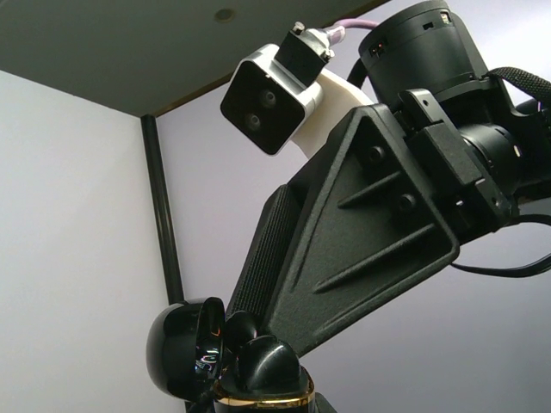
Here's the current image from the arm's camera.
the point at (213, 80) depth estimate: 2.920 meters
shallower of the point at (151, 105) and the point at (376, 130): the point at (376, 130)
farthest of the point at (386, 249) and the point at (431, 383): the point at (431, 383)
